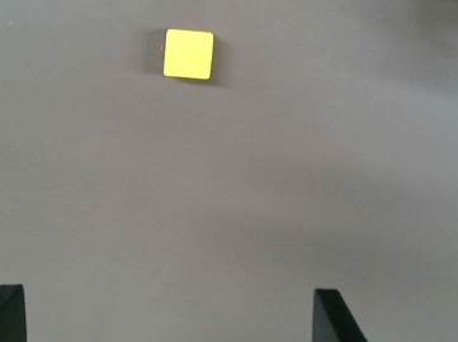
**Question:** From the fingertips, how far forward (along the gripper axis) is the block at x=189, y=53?
**Answer:** I'd say 37.2 cm.

**Question:** Along the tool's up/down axis, how far is the block at x=189, y=53 from the gripper's pointing line?
**Answer:** Target offset 9.0 cm up.

